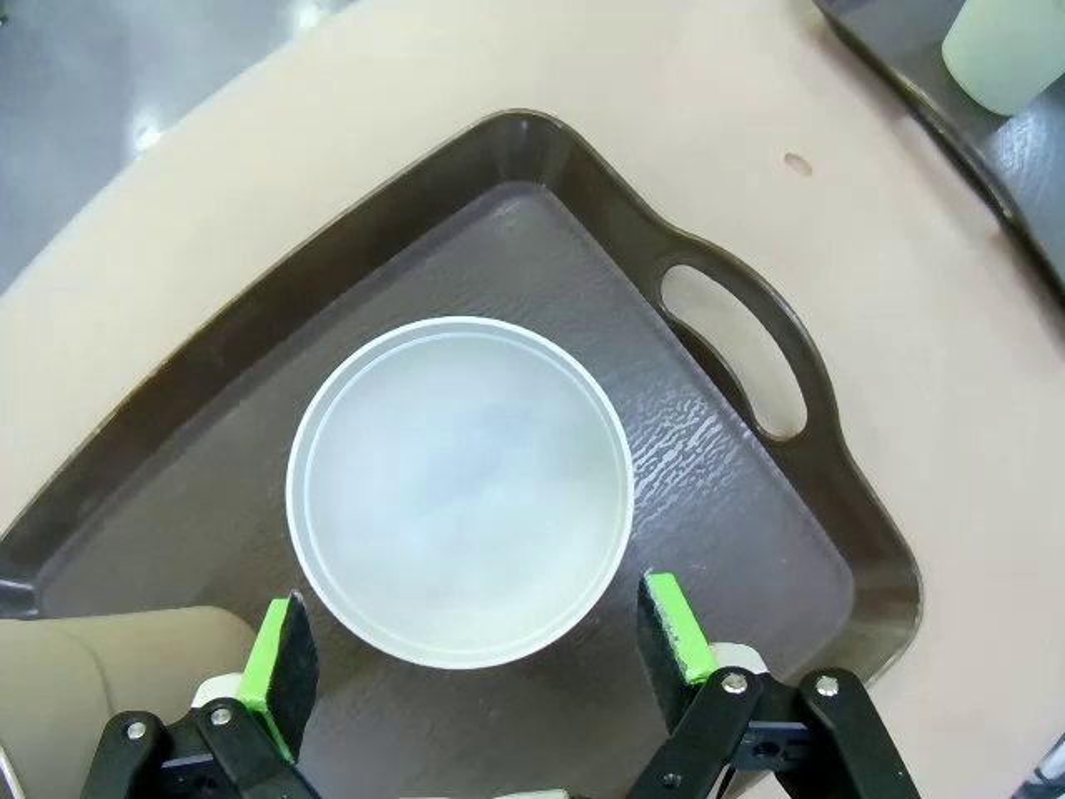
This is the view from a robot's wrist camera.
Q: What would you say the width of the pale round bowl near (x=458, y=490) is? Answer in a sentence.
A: To grasp the pale round bowl near (x=458, y=490), the gripper must open about 115 mm.
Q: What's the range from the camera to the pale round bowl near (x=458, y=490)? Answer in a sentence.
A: Judging by eye, the pale round bowl near (x=458, y=490) is 234 mm from the camera.
